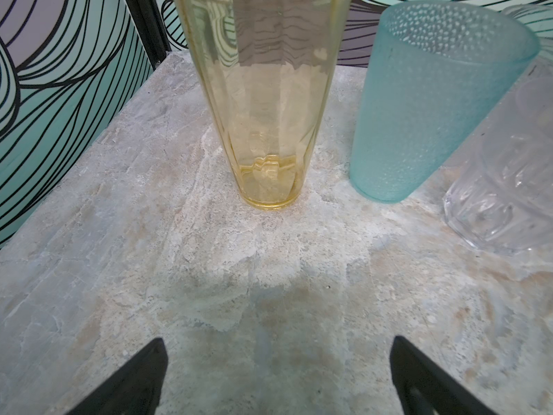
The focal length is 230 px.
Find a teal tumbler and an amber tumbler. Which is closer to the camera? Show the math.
Teal tumbler: pixel (411, 108), depth ≈ 13.1 cm
Amber tumbler: pixel (263, 46), depth ≈ 9.4 cm
Compare the depths: 9.4 < 13.1
Closer to the camera: amber tumbler
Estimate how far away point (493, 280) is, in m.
0.170
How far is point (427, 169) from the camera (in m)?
0.167
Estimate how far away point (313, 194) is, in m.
0.213
